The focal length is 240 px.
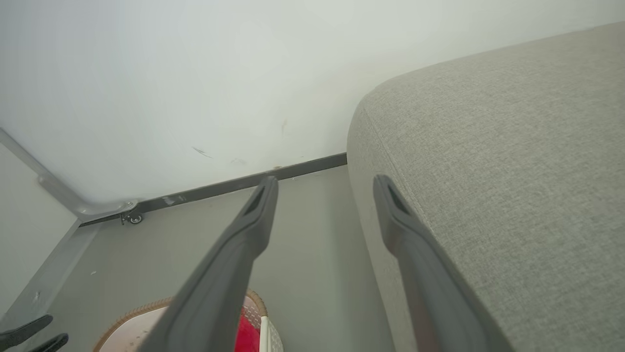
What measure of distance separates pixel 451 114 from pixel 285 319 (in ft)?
1.529

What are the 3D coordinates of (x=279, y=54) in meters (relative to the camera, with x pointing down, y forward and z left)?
(-0.276, 0.553, 0.072)

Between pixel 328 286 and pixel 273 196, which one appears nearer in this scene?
pixel 273 196

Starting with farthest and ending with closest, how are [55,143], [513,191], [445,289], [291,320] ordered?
[55,143]
[291,320]
[513,191]
[445,289]

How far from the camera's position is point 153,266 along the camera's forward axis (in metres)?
0.663

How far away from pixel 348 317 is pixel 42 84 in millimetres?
877

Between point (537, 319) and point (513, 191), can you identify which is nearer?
point (537, 319)

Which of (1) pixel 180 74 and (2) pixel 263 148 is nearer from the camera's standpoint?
(1) pixel 180 74

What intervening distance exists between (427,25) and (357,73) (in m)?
0.181

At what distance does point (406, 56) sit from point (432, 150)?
0.452 m

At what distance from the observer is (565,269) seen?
12.7cm

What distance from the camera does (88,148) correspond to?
67.5 centimetres

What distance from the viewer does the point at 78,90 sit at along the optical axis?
570 mm

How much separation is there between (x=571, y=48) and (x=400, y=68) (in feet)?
1.160

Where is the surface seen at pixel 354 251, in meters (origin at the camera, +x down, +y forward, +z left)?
(0.174, 0.555, -0.099)

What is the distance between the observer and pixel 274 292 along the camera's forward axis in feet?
1.740

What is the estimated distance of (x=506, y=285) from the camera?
139mm

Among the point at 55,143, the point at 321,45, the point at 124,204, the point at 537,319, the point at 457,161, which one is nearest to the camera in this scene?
the point at 537,319

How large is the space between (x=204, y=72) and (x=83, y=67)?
10.88 inches

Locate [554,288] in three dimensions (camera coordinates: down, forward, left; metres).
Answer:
(0.061, 0.125, -0.132)

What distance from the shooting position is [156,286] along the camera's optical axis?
0.613 m

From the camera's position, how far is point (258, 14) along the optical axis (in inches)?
19.68

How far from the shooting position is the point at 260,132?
0.685m
